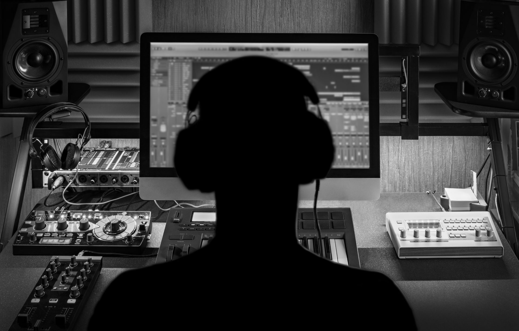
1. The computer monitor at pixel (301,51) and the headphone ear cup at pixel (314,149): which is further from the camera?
The computer monitor
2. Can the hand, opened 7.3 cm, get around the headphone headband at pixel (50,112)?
No
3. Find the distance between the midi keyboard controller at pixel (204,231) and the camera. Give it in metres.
1.906 m
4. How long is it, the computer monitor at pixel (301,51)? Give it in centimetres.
58.9 cm
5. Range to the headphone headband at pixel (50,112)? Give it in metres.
2.000 m
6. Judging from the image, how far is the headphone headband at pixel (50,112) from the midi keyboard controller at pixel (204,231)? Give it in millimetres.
530 mm
